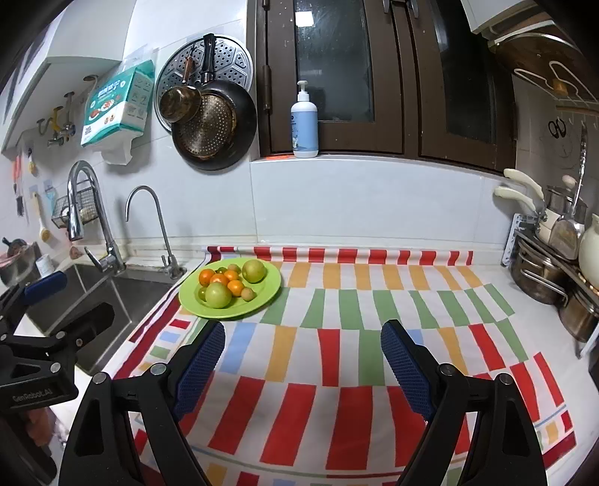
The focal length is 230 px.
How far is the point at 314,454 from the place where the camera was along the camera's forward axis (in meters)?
0.18

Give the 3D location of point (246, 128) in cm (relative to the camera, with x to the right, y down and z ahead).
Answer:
(-12.3, -28.0, 43.6)

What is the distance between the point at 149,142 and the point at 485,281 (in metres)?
0.95

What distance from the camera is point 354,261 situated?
1.809ft

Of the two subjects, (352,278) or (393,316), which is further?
(352,278)

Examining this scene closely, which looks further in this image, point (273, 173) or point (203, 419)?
point (273, 173)

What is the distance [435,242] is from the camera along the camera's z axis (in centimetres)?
52.7

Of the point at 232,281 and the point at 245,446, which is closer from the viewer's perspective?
the point at 245,446

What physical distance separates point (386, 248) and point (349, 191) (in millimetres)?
164

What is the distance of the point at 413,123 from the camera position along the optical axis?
460 millimetres

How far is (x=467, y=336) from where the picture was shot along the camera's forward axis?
309mm

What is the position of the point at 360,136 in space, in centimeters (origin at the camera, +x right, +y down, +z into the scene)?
(14.2, -29.8, 50.1)

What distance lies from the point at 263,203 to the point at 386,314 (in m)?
0.37

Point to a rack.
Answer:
(556, 260)

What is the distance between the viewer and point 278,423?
0.719 ft

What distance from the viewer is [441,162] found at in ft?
1.61

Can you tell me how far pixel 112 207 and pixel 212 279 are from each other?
557 millimetres

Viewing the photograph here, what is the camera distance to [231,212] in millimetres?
562
